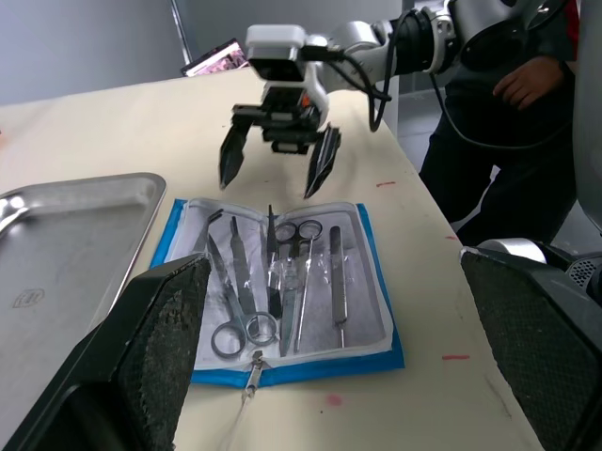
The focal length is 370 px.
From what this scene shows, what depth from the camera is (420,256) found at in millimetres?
294

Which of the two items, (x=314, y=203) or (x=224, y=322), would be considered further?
(x=314, y=203)

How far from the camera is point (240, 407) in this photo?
0.730ft

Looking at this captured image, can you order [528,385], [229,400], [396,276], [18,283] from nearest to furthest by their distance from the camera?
[528,385], [229,400], [396,276], [18,283]

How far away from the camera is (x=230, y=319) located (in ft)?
0.875

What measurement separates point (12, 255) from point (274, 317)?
29.8cm

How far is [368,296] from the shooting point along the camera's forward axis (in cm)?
26.8

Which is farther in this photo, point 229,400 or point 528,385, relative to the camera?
point 229,400

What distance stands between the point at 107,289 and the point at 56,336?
0.049 m

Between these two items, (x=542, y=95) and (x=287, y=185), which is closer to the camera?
(x=287, y=185)

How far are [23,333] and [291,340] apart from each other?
0.219 meters

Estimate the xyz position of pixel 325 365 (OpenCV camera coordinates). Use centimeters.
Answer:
(1.5, 8.8, 23.2)

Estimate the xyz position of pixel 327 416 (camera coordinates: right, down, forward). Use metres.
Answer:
(0.014, 0.110, 0.211)

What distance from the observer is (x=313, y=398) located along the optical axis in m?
0.220

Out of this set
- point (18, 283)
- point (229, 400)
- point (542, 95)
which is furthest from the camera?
point (542, 95)

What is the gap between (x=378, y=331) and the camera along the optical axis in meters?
0.245

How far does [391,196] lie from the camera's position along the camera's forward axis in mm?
360

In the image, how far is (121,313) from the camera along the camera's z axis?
6.6 centimetres

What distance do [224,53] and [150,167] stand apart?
737 millimetres

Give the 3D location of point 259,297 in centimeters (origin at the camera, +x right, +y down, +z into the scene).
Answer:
(-3.3, 5.5, 27.9)

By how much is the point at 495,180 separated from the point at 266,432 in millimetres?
851

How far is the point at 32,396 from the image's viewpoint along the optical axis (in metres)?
0.246

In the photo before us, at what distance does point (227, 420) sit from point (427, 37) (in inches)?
14.33
